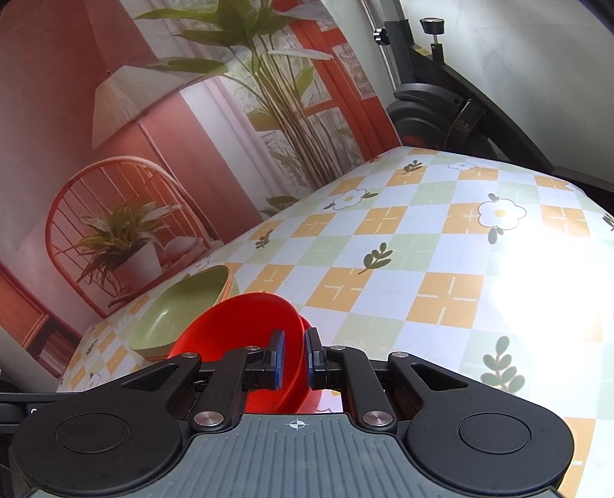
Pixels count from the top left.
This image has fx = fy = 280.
- point (444, 208) distance from viewpoint: 295 mm
- point (360, 334) camera range: 233 mm
- viewer distance to point (469, 90): 432 mm
- point (201, 183) z-depth: 611 mm
- dist point (63, 211) to point (444, 208): 754 mm
- distance from camera to point (63, 211): 509 mm
